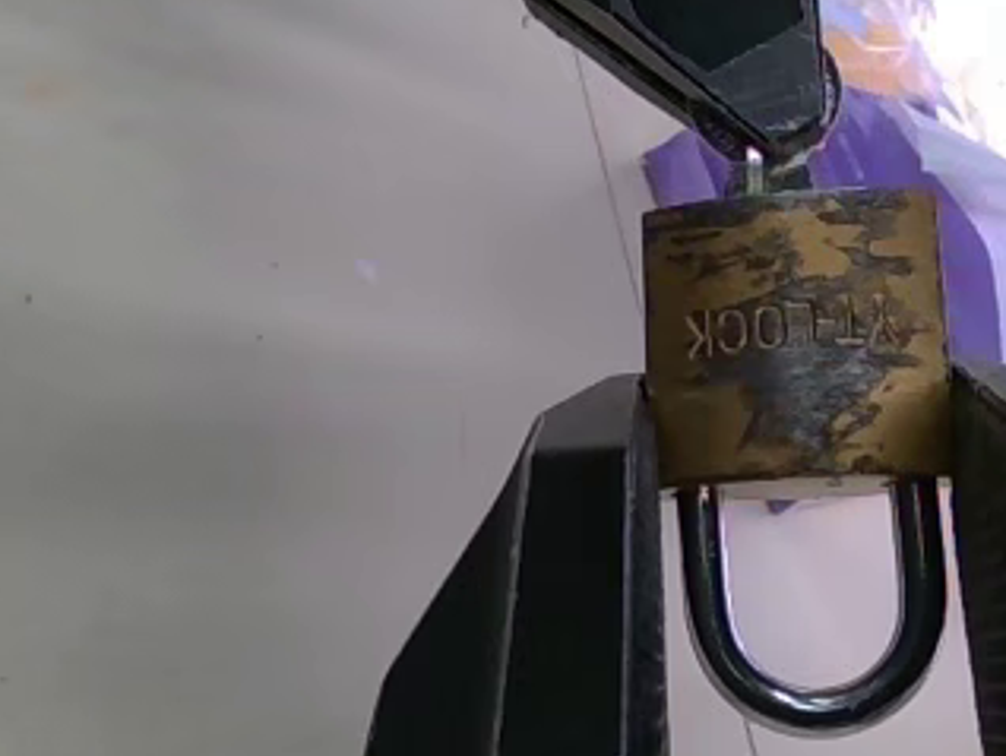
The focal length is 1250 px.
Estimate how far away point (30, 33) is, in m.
0.24
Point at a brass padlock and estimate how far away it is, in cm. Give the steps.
Position in the image: (798, 330)
Edge pixels: (792, 194), (806, 732)
Size in pixels = √((806 - 792)² + (732 - 194)²) = 538 px
Real size ≈ 4.4 cm
Distance = focal length · real size / size in pixels = 1250 · 4.4 / 538 = 10.2 cm
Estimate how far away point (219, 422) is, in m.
0.23
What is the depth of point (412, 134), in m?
0.31
